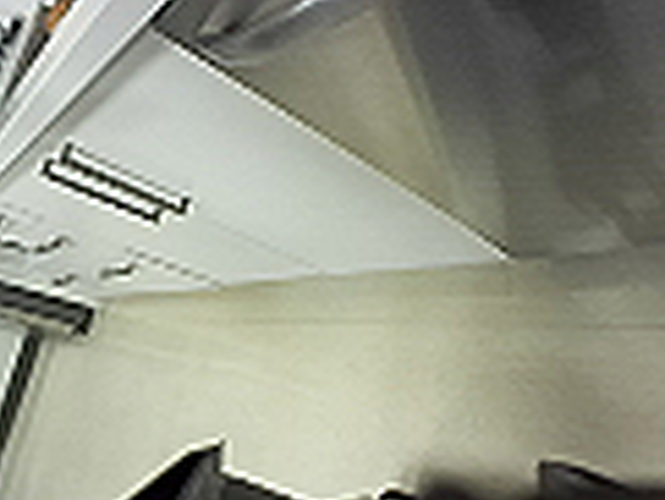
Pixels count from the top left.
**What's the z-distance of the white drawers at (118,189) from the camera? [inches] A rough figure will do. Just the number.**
34

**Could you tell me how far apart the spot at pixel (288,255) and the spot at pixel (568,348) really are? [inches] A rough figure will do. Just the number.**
23

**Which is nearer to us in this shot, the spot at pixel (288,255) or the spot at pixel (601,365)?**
spot at pixel (601,365)

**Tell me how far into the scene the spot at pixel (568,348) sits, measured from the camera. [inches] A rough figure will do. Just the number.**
35

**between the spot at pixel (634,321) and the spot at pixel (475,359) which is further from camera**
spot at pixel (475,359)

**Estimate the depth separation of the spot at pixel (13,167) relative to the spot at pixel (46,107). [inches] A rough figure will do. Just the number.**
12

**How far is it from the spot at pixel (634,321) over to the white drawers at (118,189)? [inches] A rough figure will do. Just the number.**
35

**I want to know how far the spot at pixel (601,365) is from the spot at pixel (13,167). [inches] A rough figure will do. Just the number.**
44

